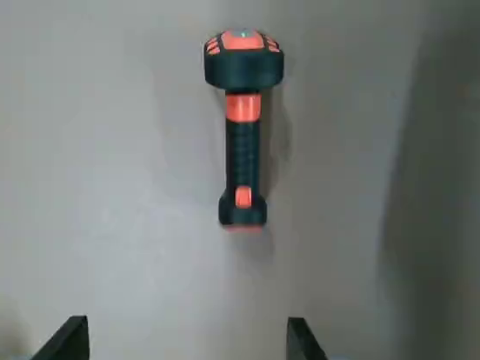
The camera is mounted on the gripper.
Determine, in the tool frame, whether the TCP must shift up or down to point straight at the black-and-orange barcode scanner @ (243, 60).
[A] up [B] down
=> A
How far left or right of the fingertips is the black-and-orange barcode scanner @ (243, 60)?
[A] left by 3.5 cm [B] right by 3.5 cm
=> B
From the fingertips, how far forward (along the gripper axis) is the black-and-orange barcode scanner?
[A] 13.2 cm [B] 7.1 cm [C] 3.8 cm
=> A
